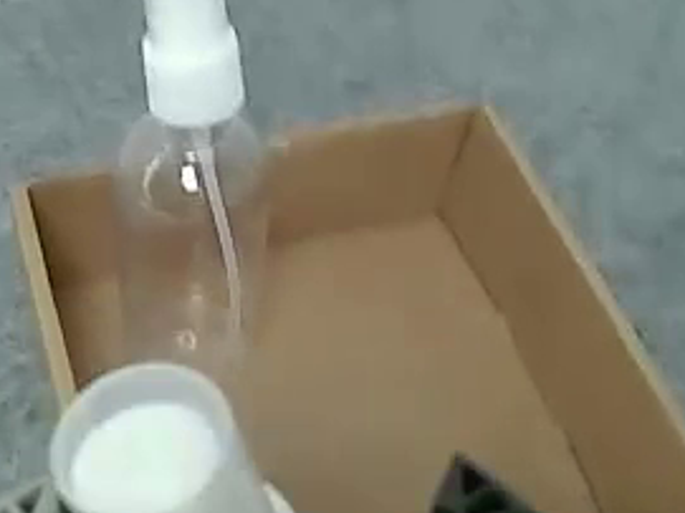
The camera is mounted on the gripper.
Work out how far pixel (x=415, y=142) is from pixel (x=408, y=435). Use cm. 9.7
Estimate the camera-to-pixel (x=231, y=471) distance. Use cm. 12.0
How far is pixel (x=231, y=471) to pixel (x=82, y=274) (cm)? 27.6
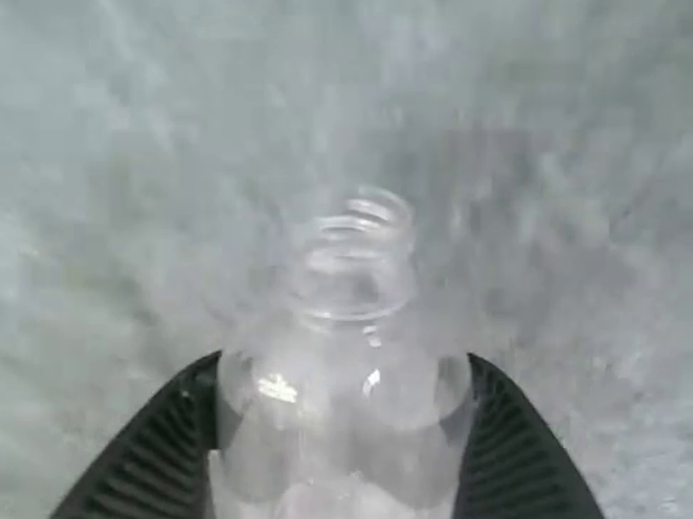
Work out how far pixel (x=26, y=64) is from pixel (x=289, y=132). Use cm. 6.1
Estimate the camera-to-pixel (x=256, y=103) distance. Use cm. 15.5
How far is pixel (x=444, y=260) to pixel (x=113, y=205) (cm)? 8.6
